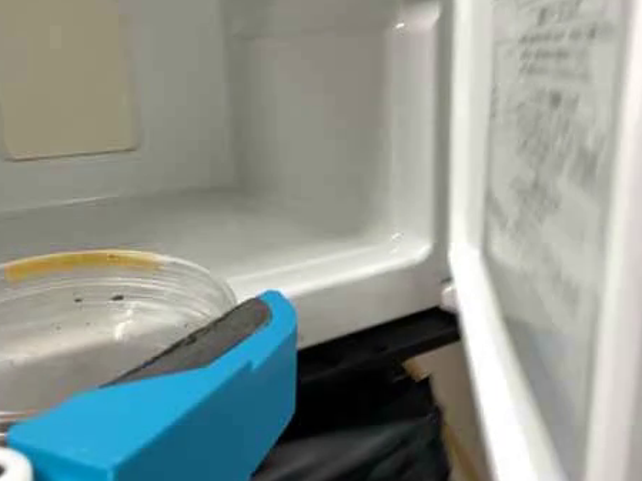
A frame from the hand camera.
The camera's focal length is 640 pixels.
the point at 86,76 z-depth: 48.9 centimetres
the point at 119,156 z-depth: 51.7 centimetres
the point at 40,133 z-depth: 48.8 centimetres
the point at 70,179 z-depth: 50.6 centimetres
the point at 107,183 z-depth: 51.8 centimetres
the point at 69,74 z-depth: 48.4 centimetres
